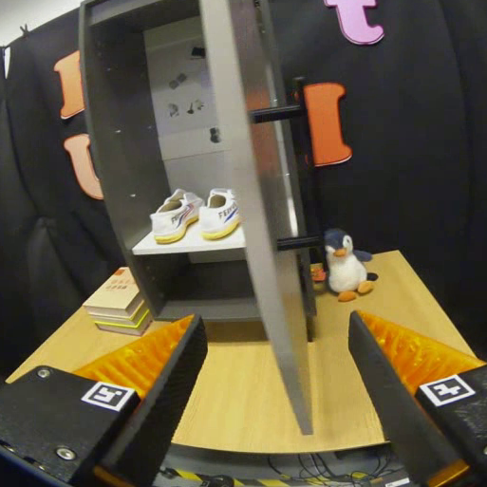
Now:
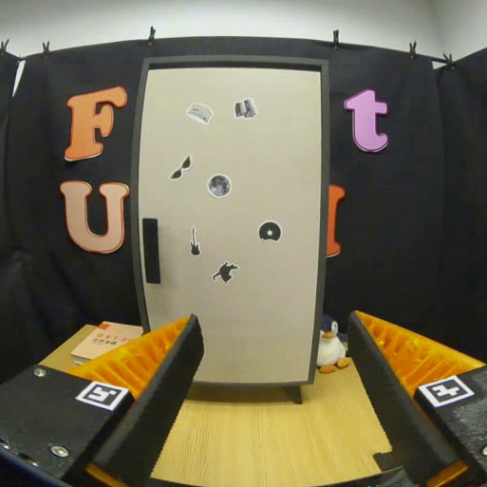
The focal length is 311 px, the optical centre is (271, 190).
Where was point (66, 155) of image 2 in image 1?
[62, 114]
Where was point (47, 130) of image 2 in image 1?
[42, 98]
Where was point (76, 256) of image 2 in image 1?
[91, 208]
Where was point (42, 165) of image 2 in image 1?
[44, 130]
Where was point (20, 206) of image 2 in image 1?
[25, 177]
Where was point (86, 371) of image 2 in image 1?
on the gripper
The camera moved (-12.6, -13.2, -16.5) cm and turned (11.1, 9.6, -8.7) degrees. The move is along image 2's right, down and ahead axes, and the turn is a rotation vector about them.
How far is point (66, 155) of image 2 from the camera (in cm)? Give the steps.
Same point in image 1: (62, 114)
Lens distortion: too large to triangulate
Depth ~ 105.8 cm
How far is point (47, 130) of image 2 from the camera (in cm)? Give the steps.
Same point in image 1: (42, 98)
Lens distortion: too large to triangulate
Depth ~ 105.9 cm
